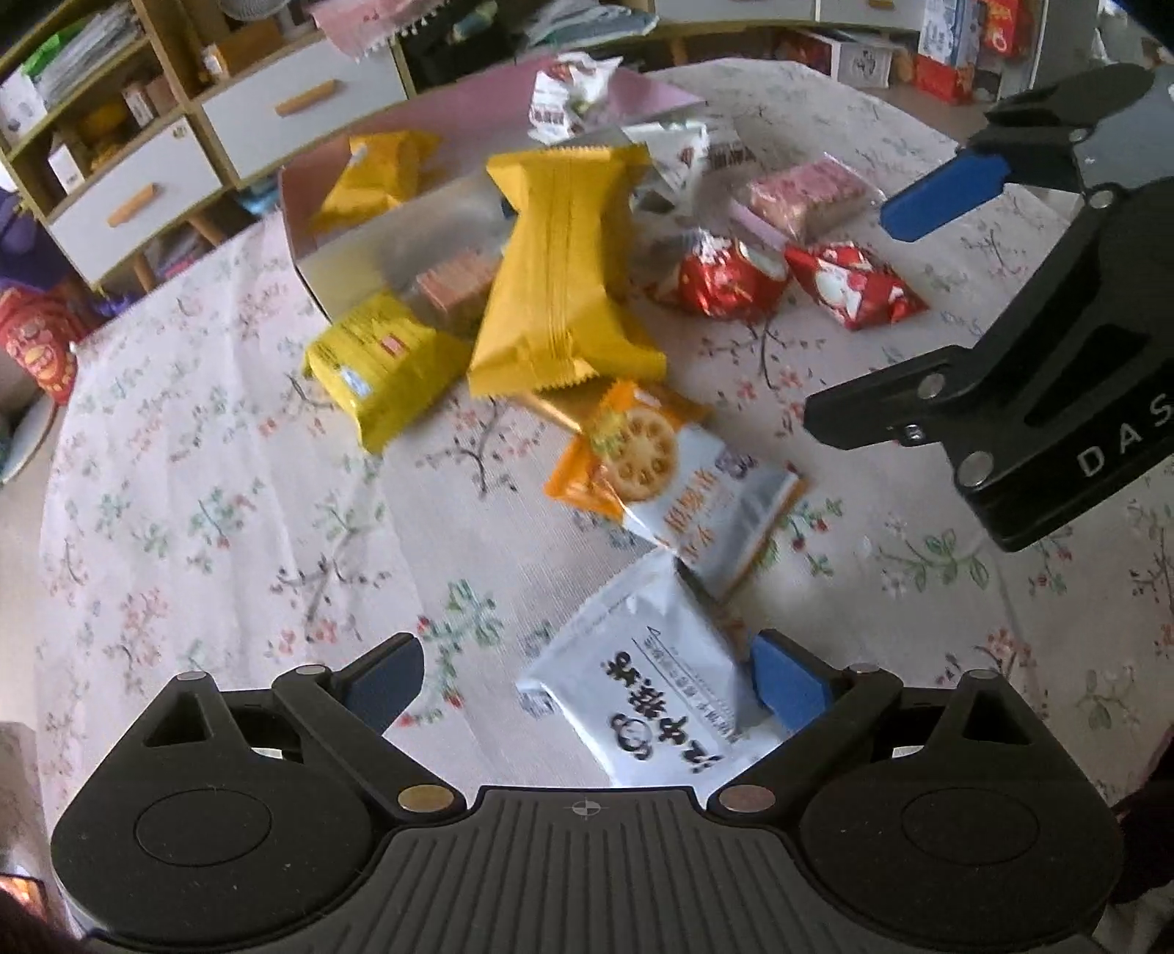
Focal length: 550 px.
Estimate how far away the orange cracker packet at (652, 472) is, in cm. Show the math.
Physical size ≈ 6.9 cm
Endpoints: (586, 429), (762, 544)
Apparent size = √((762 − 586)² + (544 − 429)²) = 210 px
Depth = focal length × physical size ÷ apparent size = 550 × 6.9 ÷ 210 = 18.1 cm
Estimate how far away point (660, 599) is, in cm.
15.5
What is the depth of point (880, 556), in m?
0.161
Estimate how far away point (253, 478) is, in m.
0.223
